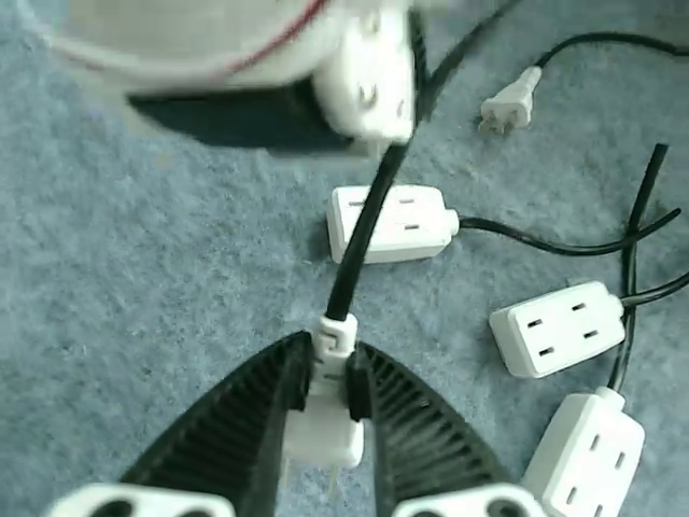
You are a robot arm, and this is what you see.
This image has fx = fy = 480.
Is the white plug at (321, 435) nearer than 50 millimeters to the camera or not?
no
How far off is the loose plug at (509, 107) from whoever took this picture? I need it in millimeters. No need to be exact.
235
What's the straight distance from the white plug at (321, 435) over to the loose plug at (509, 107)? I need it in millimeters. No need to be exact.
185
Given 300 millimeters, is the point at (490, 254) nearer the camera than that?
yes
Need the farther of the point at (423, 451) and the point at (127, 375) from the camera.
point at (127, 375)
